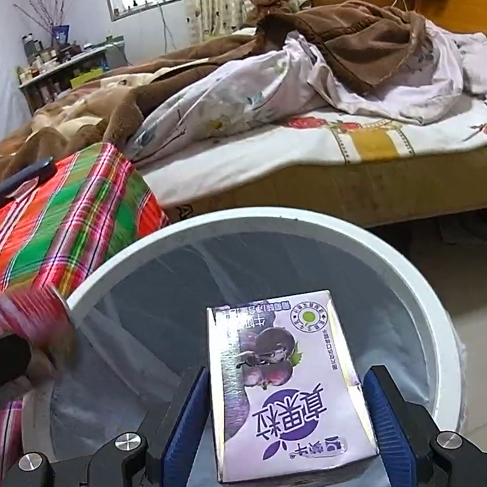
I'd like to know the width of the purple milk carton. Report lengths in m. Number only.
0.049

Given the bin and the purple milk carton, return the one closer to the camera.
purple milk carton

